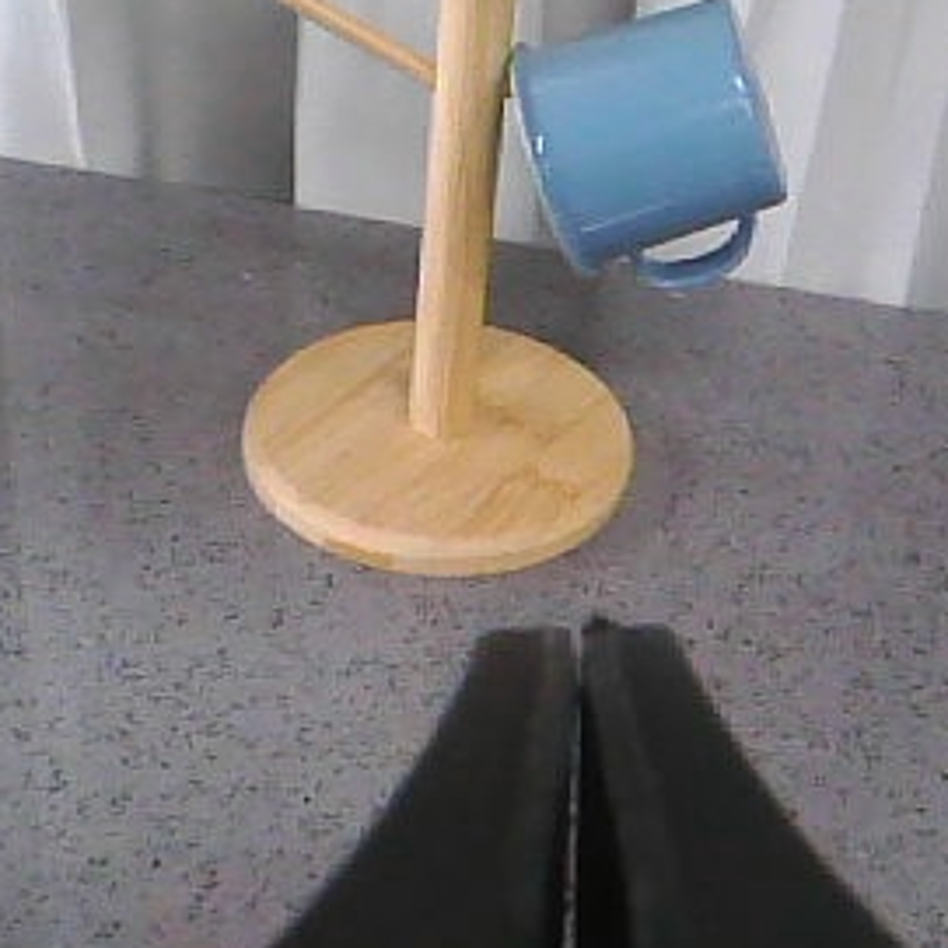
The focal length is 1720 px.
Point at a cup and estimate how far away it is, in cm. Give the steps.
Location: (645, 124)
Opposite edges: (537, 183), (772, 125)
Size in the image = √((772 − 537)² + (183 − 125)²) = 242 px
Physical size ≈ 6.9 cm
Distance from the camera = focal length × physical size / size in the image = 1720 × 6.9 / 242 = 49.0 cm
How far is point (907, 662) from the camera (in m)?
0.53
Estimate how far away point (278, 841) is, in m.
0.45
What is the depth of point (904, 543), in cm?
57.6
